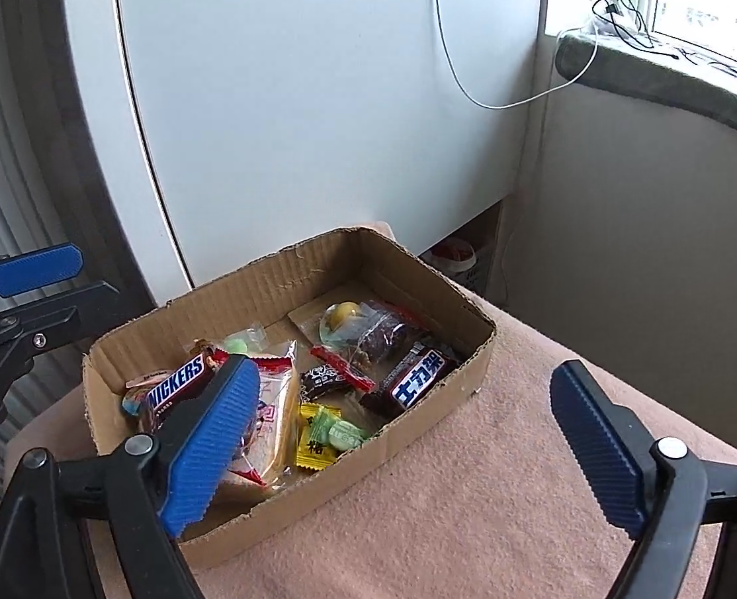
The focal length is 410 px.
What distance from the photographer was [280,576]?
0.200m

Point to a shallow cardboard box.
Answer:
(432,416)

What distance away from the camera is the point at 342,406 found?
28.7cm

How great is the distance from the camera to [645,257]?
0.593 metres

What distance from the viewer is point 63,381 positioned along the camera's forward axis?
42.3cm

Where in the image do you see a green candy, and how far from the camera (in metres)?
[343, 434], 0.261 metres

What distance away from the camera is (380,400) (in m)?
0.267

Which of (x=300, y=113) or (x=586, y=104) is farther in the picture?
(x=586, y=104)

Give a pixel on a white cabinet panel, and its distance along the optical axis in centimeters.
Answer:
(300,65), 31.7 centimeters

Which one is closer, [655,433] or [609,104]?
[655,433]

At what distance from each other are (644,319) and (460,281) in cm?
39.0

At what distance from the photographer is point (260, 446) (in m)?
0.222

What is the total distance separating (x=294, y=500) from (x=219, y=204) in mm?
256

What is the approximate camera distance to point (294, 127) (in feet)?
1.156

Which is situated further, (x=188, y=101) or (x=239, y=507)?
(x=188, y=101)

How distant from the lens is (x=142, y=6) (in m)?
0.197

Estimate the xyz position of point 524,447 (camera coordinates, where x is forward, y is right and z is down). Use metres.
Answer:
(0.256, 0.105, 0.106)

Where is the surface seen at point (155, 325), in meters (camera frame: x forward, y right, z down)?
(0.281, -0.163, 0.024)

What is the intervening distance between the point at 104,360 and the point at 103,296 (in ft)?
0.555

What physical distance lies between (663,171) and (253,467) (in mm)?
666

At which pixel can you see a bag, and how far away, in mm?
(343, 315), 322 mm
